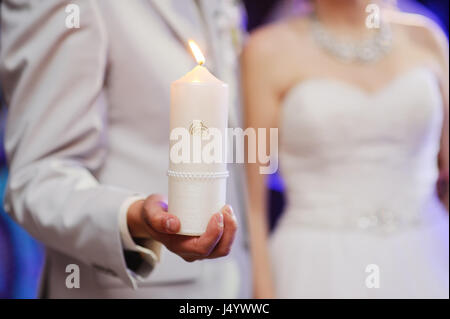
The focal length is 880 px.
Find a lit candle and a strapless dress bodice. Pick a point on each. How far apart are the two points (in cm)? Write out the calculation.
Lit candle: at (198, 147), depth ~ 95.7 cm
Strapless dress bodice: at (360, 151), depth ~ 147.6 cm
Offset across the image ~ 25.6 cm
Depth offset = 147.6 - 95.7 = 51.9 cm
Distance = sqrt(offset across the image**2 + depth offset**2) = sqrt(25.6**2 + 51.9**2) = 57.9 cm
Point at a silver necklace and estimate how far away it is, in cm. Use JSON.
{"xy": [354, 48], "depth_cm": 153.5}
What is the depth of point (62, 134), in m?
1.15
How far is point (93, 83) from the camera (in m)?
1.17
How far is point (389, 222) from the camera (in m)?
1.44
